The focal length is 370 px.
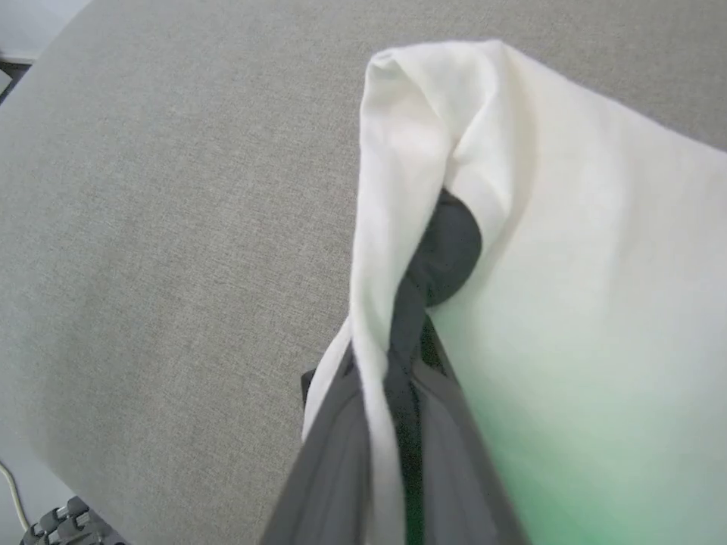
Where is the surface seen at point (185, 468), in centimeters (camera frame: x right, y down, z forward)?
(-8.9, 9.8, 19.2)

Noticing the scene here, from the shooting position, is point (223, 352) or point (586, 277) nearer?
point (586, 277)

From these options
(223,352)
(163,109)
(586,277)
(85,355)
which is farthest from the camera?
(163,109)

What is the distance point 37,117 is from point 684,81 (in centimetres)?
48.1

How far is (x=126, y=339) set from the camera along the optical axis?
22.4 centimetres

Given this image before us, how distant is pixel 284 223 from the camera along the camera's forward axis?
21.6 centimetres

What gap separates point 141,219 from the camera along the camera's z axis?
0.818 ft

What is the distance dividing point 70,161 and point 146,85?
0.082m

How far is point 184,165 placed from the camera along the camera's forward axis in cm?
25.7

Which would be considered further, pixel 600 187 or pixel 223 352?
pixel 223 352

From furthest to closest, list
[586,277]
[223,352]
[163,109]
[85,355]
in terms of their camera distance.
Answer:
[163,109]
[85,355]
[223,352]
[586,277]

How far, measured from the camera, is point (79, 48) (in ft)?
1.206

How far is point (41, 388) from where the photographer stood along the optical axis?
0.240 meters

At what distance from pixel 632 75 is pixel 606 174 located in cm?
7.6

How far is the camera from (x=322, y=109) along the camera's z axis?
24.2cm

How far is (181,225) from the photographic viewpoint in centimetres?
23.7

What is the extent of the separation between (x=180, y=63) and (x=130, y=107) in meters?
0.053

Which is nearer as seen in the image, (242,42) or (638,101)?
(638,101)

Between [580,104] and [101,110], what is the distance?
348 mm

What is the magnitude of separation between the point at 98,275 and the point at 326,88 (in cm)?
18.7

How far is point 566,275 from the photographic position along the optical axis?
0.165 meters

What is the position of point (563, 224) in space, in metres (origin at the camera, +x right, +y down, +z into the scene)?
(0.094, -0.023, 0.168)

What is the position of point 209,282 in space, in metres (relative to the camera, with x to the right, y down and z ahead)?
(-0.086, 0.006, 0.216)
